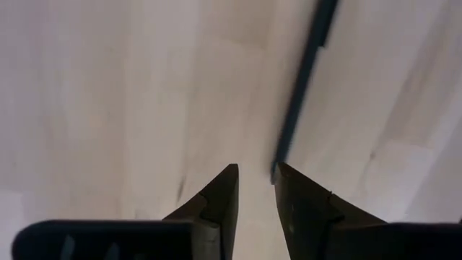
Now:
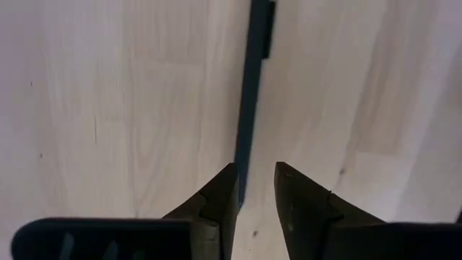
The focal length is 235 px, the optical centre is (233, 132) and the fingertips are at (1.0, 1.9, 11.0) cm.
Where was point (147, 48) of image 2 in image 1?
[218, 28]
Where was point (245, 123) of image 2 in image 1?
[292, 111]
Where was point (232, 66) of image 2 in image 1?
[292, 53]
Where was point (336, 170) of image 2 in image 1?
[366, 156]
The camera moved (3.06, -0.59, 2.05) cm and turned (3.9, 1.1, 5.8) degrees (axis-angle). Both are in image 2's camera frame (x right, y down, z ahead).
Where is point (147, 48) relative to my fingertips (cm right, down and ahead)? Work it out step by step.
In image 1: (218, 28)
Lens distortion: small
Without the rotation = (218, 28) rotated by (-3.9, -1.1, -5.8) degrees = (205, 49)
Parallax in x = 205 - 147 = 58 px
Pixels from centre = 205 - 233 = -28 px
Depth = (focal length · move right - pixels from centre · move ahead) / parallax = (235 · 3.06 - (-28) · 2.05) / 58 = (719.1 - (-57.4)) / 58 = 776.5 / 58 = 13.4 cm
Right of the camera = (x - centre x) · depth / focal length = (147 - 233) · 13.4 / 235 = -4.9 cm
Down from the camera = (y - centre y) · depth / focal length = (48 - 132) · 13.4 / 235 = -4.8 cm
From the fingertips = (right, down, depth) - fingertips = (-4.9, -4.8, 13.4) - (1.0, 1.9, 11.0) = (-5.9, -6.7, 2.4) cm
Between the fingers? no
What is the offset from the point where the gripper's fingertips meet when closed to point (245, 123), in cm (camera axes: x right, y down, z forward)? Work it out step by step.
In image 1: (292, 111)
Lens distortion: small
Without the rotation = (292, 111) rotated by (-3.9, -1.1, -5.8) degrees = (285, 122)
Parallax in x = 285 - 245 = 40 px
Pixels from centre = 285 - 233 = 52 px
Depth = (focal length · move right - pixels from centre · move ahead) / parallax = (235 · 3.06 - 52 · 2.05) / 40 = (719.1 - 106.6) / 40 = 612.5 / 40 = 15.3 cm
Right of the camera = (x - centre x) · depth / focal length = (245 - 233) · 15.3 / 235 = 0.8 cm
Down from the camera = (y - centre y) · depth / focal length = (123 - 132) · 15.3 / 235 = -0.6 cm
From the fingertips = (right, down, depth) - fingertips = (0.8, -0.6, 15.3) - (1.0, 1.9, 11.0) = (-0.2, -2.5, 4.3) cm
Between the fingers? no
